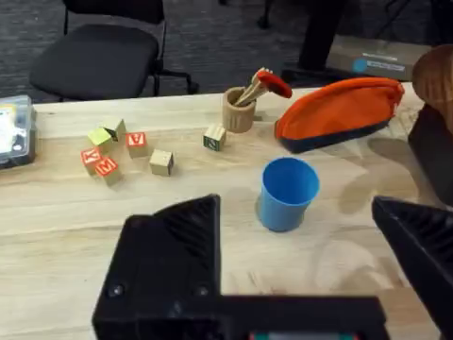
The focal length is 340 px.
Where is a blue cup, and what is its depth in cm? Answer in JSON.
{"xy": [288, 193], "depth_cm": 52.0}
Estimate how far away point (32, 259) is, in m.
0.486
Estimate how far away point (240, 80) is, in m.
2.000
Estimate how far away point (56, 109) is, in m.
0.650
